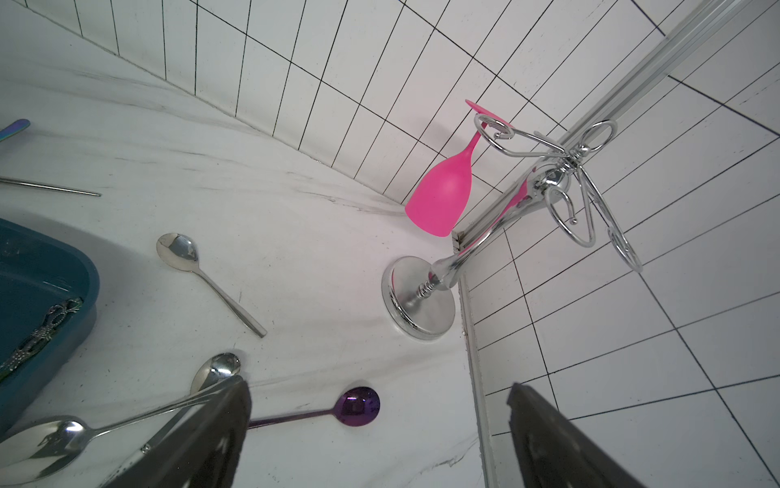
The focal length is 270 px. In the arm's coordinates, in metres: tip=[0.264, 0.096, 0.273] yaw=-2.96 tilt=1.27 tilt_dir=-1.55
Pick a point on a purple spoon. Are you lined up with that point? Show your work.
Purple spoon: pixel (358, 406)
Spot straight below the gripper: (255, 479)
Gap right in the image: about 0.095 m
Gap up in the image: about 0.067 m
Image right, in the arm's axes = (cos(yaw), sin(yaw)) = (cos(-2.96), sin(-2.96)) = (-0.984, -0.181)
Image up, in the arm's axes = (-sin(yaw), cos(yaw)) = (0.181, -0.984)
Move = gap right * image right + gap up * image up = 0.095 * (-0.984, -0.181) + 0.067 * (0.181, -0.984) = (-0.081, -0.083) m
Goal = tip + move = (0.264, 0.096) + (-0.081, -0.083) = (0.183, 0.013) m
Length of the move = sqrt((-0.081)^2 + (-0.083)^2) = 0.116 m
Lined up (within 0.02 m)? 0.116 >= 0.02, so no
